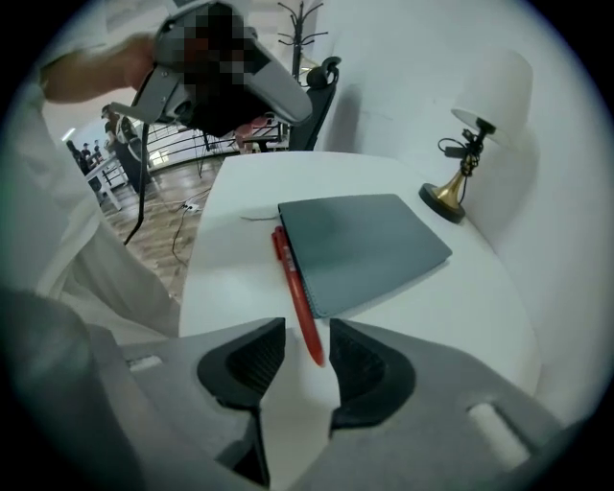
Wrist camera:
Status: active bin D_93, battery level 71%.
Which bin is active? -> The active bin is D_93.
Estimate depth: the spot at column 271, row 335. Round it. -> Around 8 centimetres.
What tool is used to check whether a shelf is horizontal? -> A spirit level
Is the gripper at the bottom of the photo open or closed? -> It's open.
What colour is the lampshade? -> The lampshade is white.
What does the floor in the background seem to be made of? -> The floor seems to be made of wood or wood-look planks.
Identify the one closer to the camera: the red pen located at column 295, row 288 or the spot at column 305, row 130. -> The red pen located at column 295, row 288.
